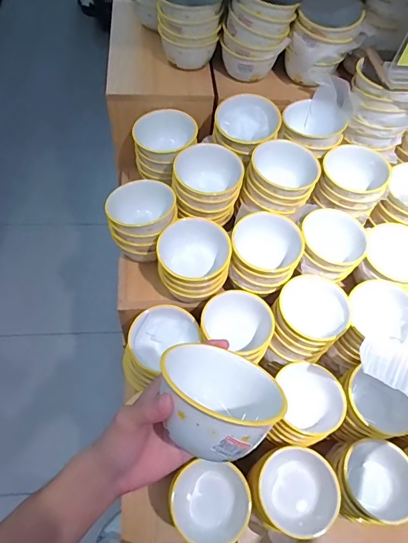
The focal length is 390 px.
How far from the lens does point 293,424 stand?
0.662 metres

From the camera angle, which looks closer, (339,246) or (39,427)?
(339,246)

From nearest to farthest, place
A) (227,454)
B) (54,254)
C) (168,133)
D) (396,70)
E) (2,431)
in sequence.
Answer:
(227,454) → (396,70) → (168,133) → (2,431) → (54,254)

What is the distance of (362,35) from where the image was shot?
0.693 meters

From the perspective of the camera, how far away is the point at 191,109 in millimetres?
771

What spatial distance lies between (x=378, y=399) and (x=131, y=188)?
1.835 ft

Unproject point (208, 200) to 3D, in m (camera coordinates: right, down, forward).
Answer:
(0.007, -0.120, 0.663)

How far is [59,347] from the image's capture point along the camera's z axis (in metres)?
1.653

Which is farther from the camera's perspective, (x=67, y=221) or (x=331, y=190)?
(x=67, y=221)

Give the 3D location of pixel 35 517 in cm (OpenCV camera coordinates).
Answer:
(-15.3, 22.4, 35.7)

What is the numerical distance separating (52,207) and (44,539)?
190.5 cm

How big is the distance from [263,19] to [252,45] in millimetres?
52

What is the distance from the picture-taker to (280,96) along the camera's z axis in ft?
2.542

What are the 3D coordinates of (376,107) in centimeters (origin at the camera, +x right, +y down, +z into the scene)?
(29.8, -28.3, 67.8)

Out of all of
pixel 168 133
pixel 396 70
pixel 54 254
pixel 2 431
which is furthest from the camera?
pixel 54 254

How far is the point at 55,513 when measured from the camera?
0.356 metres

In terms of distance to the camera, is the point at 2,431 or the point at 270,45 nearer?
the point at 270,45

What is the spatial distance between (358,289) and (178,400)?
17.71 inches

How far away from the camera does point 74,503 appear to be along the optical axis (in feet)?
1.162

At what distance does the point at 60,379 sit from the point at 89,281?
50.5cm

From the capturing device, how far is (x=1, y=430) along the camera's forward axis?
1.539 metres

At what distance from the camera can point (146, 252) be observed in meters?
0.680

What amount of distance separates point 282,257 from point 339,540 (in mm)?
507
